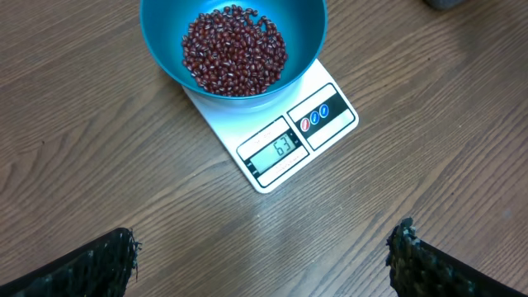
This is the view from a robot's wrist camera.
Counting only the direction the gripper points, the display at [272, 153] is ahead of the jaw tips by 20.0 cm.
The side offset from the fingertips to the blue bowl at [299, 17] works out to 3.7 cm right.
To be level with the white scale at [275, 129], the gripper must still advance 21.4 cm.
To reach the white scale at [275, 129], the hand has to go right.
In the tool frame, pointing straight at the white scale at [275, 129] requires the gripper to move down.
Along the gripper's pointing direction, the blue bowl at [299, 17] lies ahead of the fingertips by 24.5 cm.
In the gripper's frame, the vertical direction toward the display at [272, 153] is down.
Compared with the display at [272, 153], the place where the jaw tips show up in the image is lower.
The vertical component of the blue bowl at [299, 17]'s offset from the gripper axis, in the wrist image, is 7.3 cm up.
